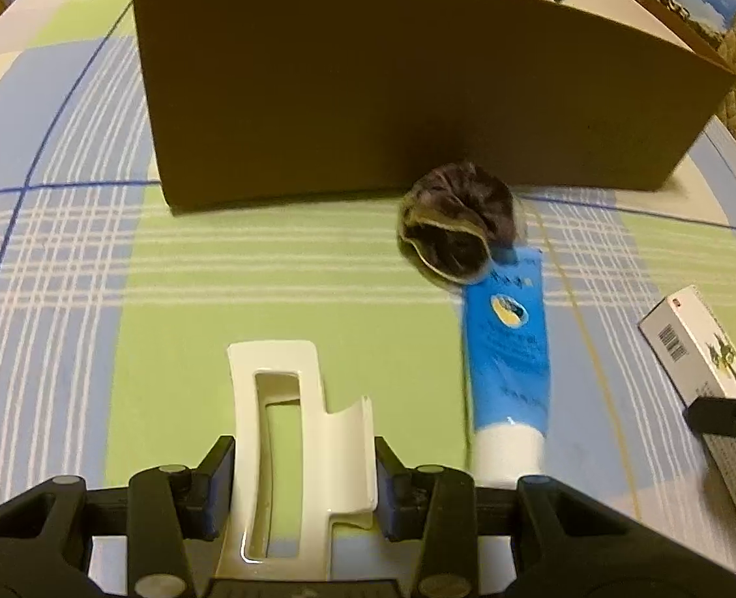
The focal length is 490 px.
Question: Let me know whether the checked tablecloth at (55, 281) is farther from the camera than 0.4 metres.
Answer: no

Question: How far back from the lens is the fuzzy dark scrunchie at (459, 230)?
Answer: ~0.203 metres

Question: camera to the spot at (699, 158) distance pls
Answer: ~0.380 metres

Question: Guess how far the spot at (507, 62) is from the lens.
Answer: ~0.194 metres

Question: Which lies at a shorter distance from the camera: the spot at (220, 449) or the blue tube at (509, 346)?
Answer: the spot at (220, 449)

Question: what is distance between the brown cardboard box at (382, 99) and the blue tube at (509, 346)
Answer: ~0.118 metres

